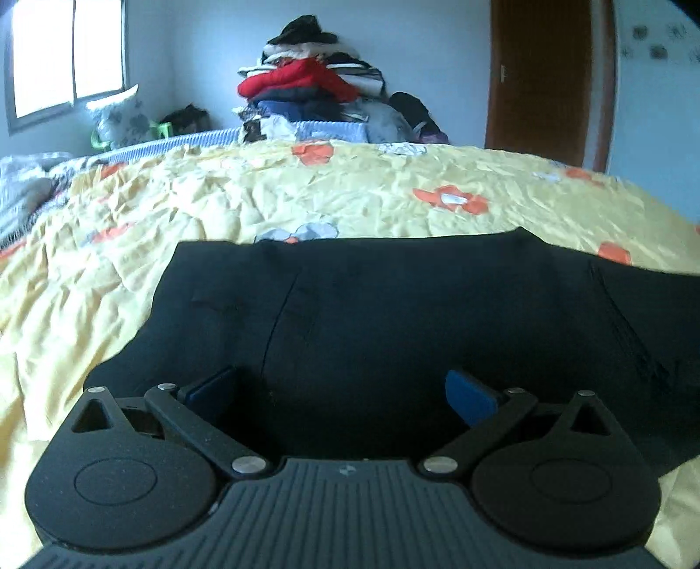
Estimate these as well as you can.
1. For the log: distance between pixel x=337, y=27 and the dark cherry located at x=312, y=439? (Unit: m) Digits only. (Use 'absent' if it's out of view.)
absent
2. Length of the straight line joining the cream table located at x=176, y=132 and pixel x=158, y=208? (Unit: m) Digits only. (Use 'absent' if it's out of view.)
absent
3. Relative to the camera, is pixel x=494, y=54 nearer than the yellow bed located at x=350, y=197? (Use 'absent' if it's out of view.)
no
